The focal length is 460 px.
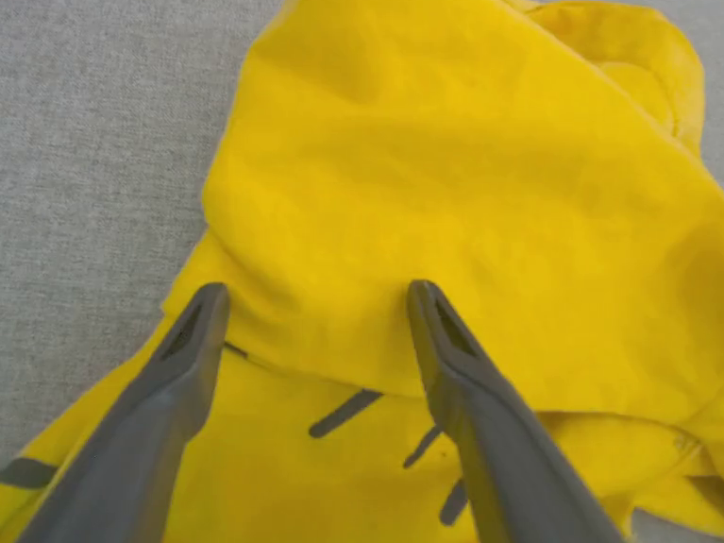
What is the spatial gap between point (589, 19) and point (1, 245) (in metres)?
0.181

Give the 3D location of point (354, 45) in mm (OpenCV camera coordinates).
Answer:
(-2, -51, 103)

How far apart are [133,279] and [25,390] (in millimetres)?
37

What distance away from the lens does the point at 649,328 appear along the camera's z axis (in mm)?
125

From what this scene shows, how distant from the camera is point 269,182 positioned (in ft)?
0.343

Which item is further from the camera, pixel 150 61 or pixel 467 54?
pixel 150 61

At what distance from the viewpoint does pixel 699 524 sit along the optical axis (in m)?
0.137

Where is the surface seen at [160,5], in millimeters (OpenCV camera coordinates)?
(-69, -92, 148)

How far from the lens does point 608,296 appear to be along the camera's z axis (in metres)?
0.124

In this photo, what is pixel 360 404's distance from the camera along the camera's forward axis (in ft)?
0.379

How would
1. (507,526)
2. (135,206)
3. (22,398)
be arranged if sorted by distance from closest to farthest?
(507,526) < (22,398) < (135,206)

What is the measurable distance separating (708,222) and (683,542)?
3.67 inches

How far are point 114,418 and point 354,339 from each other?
55 mm

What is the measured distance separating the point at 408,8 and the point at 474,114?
0.028m

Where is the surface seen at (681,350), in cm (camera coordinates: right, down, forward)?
(7.9, 2.0, 12.4)

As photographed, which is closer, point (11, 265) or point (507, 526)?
point (507, 526)

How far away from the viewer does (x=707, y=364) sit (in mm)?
123

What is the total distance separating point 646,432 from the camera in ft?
0.411

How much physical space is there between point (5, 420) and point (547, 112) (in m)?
0.148

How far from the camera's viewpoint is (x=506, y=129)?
11.1cm

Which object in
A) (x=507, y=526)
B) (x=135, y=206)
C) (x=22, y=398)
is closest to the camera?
(x=507, y=526)

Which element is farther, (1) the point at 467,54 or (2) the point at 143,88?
(2) the point at 143,88

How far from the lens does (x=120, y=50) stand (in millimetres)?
137
